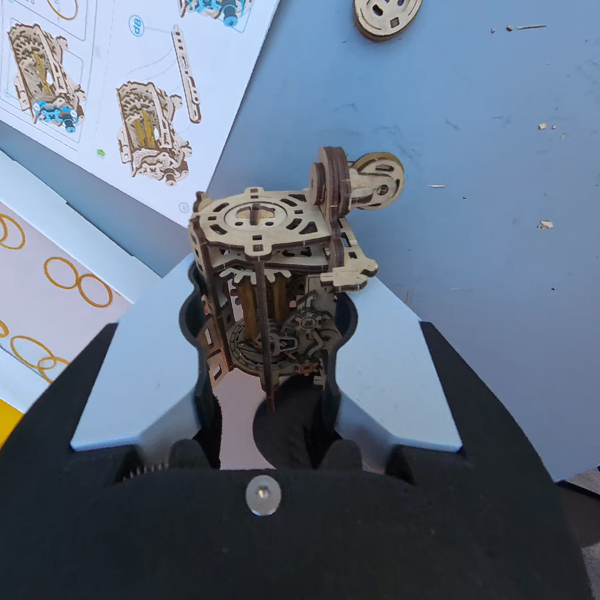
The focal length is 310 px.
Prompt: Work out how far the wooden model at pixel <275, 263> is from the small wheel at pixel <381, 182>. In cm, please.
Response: 4.9 cm

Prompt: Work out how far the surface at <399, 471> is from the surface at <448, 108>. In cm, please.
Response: 15.1 cm

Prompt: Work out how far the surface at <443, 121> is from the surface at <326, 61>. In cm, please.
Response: 6.1 cm

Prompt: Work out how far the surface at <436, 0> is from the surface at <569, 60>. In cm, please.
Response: 5.9 cm

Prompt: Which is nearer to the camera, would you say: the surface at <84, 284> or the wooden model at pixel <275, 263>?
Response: The wooden model at pixel <275, 263>

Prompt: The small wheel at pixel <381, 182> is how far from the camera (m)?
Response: 0.113 m

